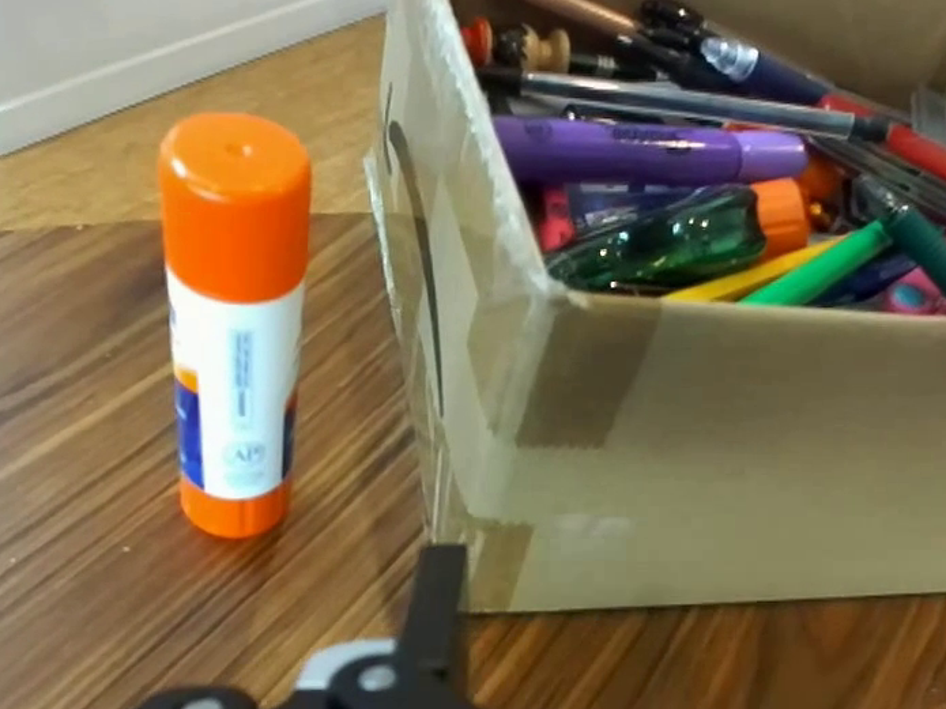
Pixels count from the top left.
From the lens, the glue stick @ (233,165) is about 18cm away.
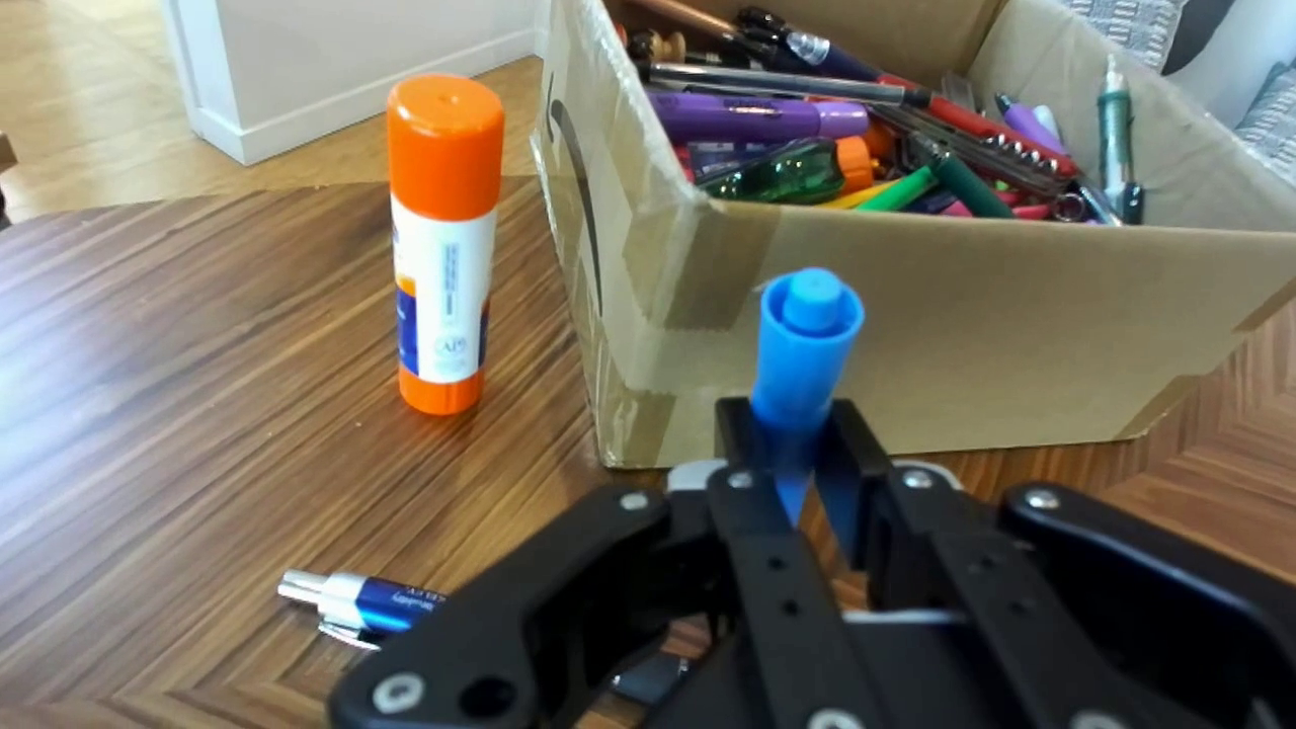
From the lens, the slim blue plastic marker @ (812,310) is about 14cm away.
